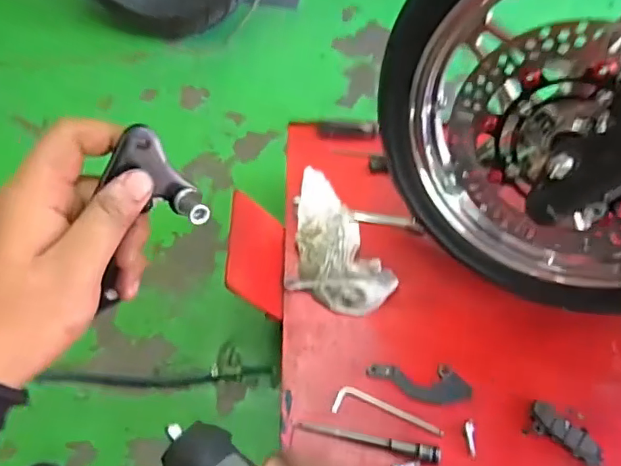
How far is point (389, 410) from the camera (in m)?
0.66
